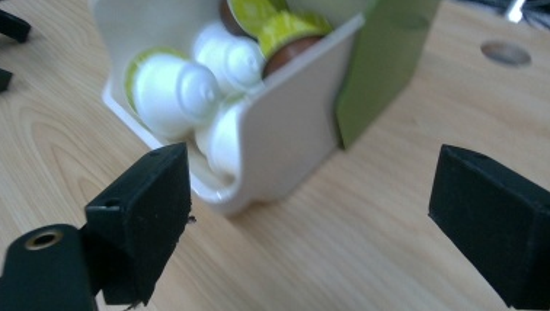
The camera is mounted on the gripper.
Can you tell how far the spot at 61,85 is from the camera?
around 31.0 centimeters
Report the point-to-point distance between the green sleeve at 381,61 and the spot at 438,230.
around 11.8 centimeters
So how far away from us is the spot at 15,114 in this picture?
around 28.3 centimeters
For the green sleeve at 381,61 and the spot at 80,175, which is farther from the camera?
the spot at 80,175
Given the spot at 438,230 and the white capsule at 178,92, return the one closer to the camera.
the white capsule at 178,92
